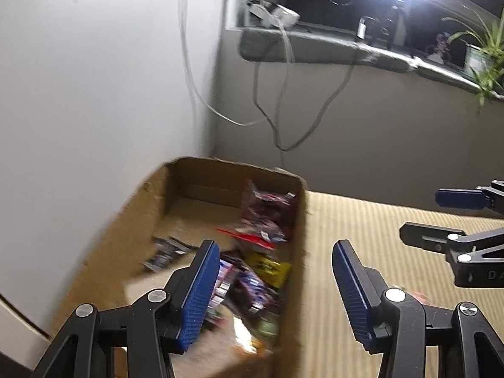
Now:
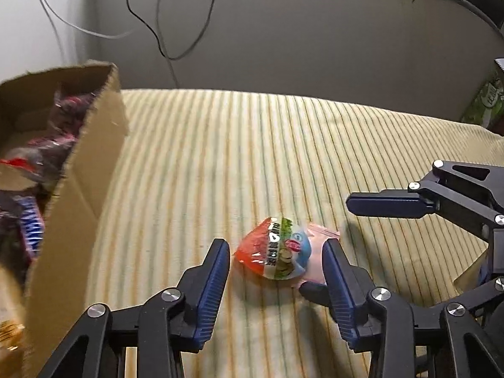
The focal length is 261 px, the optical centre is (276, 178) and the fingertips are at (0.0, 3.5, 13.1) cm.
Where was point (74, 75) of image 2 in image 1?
[262, 175]
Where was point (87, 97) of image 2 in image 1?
[285, 197]
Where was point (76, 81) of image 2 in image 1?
[261, 179]
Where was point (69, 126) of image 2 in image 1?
[263, 213]
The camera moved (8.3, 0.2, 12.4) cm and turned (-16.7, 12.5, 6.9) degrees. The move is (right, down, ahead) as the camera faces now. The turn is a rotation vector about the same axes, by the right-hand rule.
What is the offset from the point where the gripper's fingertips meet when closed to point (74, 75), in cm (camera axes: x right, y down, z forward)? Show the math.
In image 1: (262, 175)
Lens distortion: too large to triangulate
Depth by eye ≈ 15.2 cm
Right of the camera ≈ -16.5 cm
Down from the camera ≈ -8.5 cm
Offset = (right, down, depth) - fingertips = (-16.5, -8.5, 15.2) - (0.0, 3.5, 13.1) = (-16.5, -12.0, 2.1) cm
Between the fingers? no
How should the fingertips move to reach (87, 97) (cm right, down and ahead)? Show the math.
In image 1: (285, 197)
Lens distortion: too large to triangulate
Depth by eye ≈ 14.7 cm
Right of the camera ≈ -13.8 cm
Down from the camera ≈ -6.0 cm
Offset = (right, down, depth) - fingertips = (-13.8, -6.0, 14.7) - (0.0, 3.5, 13.1) = (-13.8, -9.5, 1.6) cm
Between the fingers? no
